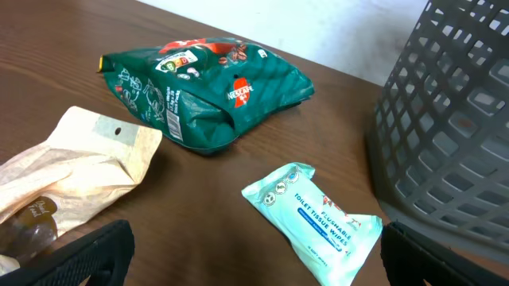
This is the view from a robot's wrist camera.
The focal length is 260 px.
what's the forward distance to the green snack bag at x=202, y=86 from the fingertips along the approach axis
around 20.4 centimetres

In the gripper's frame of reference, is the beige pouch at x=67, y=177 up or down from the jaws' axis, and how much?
down 3.5 centimetres

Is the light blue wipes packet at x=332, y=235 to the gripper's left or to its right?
right

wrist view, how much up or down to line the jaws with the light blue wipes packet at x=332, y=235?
down 9.5 centimetres

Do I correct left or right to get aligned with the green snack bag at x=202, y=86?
left

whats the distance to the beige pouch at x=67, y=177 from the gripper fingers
around 16.9 centimetres

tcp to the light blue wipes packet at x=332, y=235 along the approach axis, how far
around 9.2 centimetres

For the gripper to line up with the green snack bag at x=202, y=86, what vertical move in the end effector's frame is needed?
up 0.5 centimetres

